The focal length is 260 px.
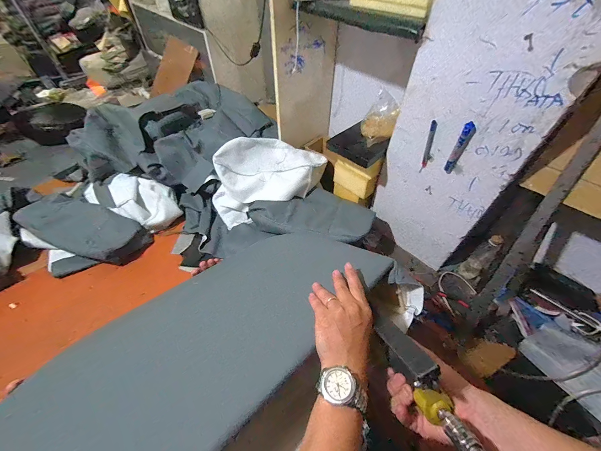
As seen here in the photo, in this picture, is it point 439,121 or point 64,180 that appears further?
point 64,180

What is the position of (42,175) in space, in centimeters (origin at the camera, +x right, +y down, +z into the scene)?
(-114.4, -22.0, 113.7)

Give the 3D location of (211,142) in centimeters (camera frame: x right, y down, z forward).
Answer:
(-34.8, -32.7, 100.3)

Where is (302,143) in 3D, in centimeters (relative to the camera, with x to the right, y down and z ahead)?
(0.7, -36.3, 113.4)

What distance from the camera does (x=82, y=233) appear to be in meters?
0.92

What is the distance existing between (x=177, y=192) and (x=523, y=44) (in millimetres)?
1061

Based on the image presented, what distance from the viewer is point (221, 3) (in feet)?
3.39

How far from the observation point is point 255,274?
75.9 cm

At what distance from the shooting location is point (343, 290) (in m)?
0.41

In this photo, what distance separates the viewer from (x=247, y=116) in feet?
3.63

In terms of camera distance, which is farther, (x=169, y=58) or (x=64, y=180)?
(x=169, y=58)

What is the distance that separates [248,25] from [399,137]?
0.90 metres

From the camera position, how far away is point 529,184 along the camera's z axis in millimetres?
610

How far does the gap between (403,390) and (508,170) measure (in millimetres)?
549

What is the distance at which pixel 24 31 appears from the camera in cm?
143.9

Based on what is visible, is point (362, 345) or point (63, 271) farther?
point (63, 271)

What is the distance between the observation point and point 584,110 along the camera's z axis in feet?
1.62

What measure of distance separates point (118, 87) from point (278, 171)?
1452 millimetres

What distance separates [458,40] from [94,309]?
121.8 centimetres

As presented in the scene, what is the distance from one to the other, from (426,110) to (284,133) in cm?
56.4

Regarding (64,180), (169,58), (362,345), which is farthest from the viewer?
(169,58)

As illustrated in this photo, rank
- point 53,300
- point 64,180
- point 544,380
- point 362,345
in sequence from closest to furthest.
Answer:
point 362,345
point 544,380
point 53,300
point 64,180

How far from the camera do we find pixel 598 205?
0.55 meters
